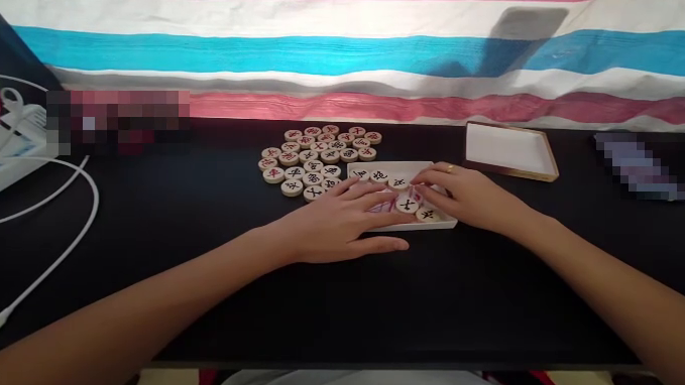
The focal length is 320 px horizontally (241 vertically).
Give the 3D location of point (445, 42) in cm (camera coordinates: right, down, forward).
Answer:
(12.4, -23.3, 33.5)

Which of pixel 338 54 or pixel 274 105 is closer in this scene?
pixel 338 54

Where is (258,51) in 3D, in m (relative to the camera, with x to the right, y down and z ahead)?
(-0.109, -0.235, 0.372)

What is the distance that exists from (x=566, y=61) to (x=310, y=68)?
13.75 inches

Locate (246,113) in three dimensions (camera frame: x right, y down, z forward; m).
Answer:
(-0.167, -0.179, 0.535)

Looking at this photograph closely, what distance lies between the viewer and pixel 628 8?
0.298 meters

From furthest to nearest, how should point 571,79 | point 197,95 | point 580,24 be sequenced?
point 197,95 > point 571,79 > point 580,24

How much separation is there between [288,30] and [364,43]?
3.65 inches

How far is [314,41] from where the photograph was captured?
346mm

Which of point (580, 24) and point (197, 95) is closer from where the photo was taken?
point (580, 24)

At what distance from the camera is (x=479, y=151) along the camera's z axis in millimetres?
448

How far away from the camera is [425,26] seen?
307 millimetres

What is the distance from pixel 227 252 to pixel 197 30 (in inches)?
12.51

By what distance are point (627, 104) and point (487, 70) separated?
277 mm

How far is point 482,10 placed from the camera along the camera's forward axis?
0.926ft

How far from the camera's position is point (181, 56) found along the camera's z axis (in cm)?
39.8

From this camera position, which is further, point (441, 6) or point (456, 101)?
point (456, 101)

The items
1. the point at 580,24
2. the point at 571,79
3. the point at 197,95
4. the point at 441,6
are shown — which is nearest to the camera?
the point at 441,6

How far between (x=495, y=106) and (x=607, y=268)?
0.331m

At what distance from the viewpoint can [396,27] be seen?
31.1cm

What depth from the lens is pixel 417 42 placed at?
33.9cm

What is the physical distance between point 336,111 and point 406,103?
0.394 ft

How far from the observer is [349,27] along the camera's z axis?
31.6cm
